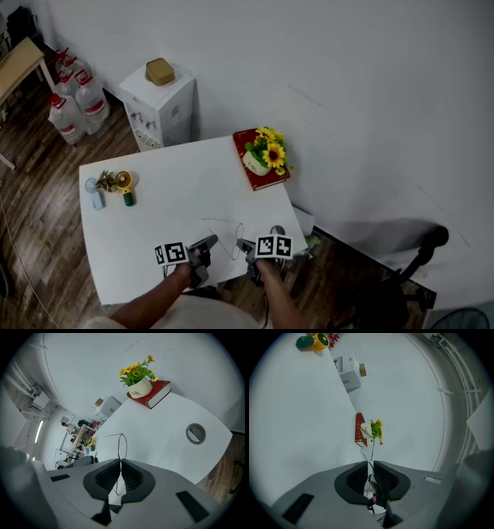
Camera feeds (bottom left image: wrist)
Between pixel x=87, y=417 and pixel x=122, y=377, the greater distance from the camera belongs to pixel x=87, y=417.
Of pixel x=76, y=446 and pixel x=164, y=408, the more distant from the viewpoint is pixel x=76, y=446.
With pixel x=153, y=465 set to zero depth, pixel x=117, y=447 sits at 0.141 m.
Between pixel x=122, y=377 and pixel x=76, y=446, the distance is 2.432 m.
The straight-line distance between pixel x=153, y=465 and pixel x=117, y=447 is 0.190 m.
